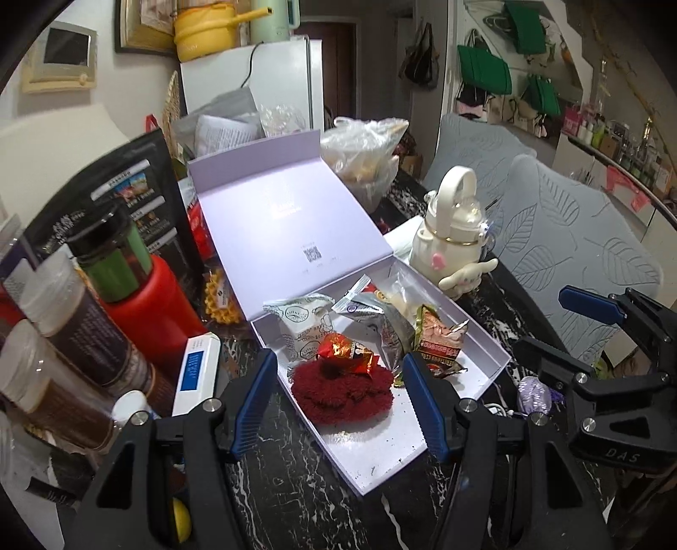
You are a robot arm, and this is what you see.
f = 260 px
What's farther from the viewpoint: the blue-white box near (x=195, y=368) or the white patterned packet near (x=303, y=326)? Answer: the white patterned packet
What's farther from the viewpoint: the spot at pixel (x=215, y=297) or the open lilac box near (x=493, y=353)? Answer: the spot at pixel (x=215, y=297)
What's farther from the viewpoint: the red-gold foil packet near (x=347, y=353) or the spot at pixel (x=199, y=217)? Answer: the spot at pixel (x=199, y=217)
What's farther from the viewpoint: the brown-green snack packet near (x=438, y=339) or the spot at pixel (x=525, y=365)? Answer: the brown-green snack packet near (x=438, y=339)
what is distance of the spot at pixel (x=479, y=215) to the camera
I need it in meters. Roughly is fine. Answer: 0.28 meters
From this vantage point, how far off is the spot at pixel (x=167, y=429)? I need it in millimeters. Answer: 63 millimeters
